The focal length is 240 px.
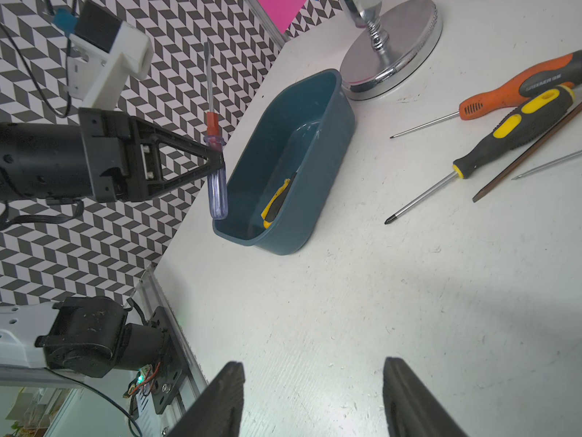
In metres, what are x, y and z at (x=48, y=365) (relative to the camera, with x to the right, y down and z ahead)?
(-0.289, 0.163, 0.290)

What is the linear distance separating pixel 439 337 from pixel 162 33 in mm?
694

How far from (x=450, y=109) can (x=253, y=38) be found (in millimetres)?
597

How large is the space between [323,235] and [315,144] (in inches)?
3.77

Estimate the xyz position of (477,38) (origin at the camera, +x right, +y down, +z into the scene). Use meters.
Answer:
(0.204, -0.184, 0.268)

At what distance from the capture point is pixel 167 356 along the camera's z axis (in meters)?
0.36

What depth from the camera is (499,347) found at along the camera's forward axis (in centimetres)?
14.7

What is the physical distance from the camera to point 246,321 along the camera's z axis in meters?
0.30

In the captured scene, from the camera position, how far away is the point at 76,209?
512 millimetres

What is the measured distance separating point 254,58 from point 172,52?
210 mm

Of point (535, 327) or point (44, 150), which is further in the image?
point (44, 150)

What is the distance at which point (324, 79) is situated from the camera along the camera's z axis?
0.33 metres

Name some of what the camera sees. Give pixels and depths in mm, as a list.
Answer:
- blue-handled screwdriver (217, 197): 269 mm
- storage box (293, 219): 267 mm

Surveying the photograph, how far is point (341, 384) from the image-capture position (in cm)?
19.8

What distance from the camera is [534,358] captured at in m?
0.14

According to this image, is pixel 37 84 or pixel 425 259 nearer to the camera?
pixel 425 259

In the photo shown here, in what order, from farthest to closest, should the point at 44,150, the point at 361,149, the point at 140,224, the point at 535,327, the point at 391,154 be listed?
the point at 140,224 → the point at 361,149 → the point at 391,154 → the point at 44,150 → the point at 535,327

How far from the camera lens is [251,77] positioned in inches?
26.73
